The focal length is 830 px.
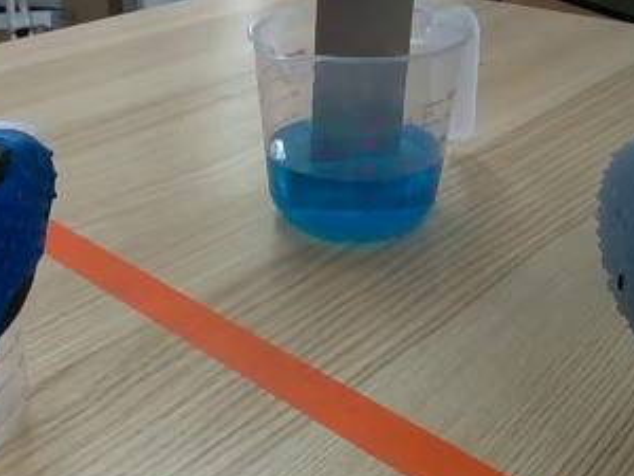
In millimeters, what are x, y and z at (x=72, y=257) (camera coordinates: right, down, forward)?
(-106, 8, 355)

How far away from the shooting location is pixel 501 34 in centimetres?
68.0

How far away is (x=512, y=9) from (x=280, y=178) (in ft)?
1.499

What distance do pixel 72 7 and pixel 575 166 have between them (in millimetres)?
2262

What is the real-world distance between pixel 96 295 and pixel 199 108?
223 millimetres

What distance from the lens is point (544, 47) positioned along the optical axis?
65.1cm

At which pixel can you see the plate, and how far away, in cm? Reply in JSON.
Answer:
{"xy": [364, 3], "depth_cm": 36.2}

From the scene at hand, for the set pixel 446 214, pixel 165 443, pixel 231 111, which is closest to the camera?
pixel 165 443

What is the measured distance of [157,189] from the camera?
1.381ft

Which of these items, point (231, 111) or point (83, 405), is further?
point (231, 111)

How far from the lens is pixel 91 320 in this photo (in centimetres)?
31.4

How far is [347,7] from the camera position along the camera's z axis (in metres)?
0.363

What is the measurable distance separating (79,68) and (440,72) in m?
0.339

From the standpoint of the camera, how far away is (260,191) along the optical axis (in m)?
0.422

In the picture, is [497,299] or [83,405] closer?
[83,405]

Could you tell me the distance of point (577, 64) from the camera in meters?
0.612

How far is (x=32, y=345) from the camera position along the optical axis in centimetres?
30.0

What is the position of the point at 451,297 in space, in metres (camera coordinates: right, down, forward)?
(0.053, 0.023, 0.339)
